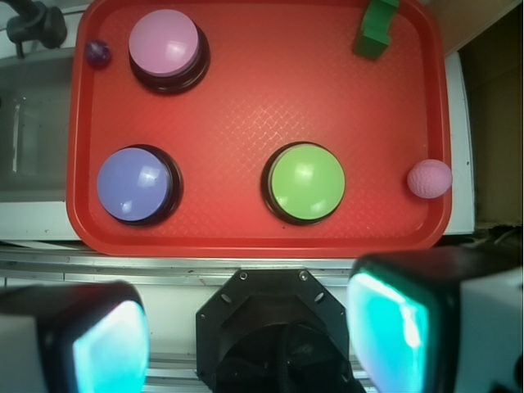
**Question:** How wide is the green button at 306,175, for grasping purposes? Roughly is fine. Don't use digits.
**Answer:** seventy-three millimetres

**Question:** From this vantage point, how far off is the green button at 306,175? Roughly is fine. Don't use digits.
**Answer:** two hundred fifty-three millimetres

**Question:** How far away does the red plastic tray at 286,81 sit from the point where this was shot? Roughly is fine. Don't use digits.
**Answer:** two hundred ninety-one millimetres

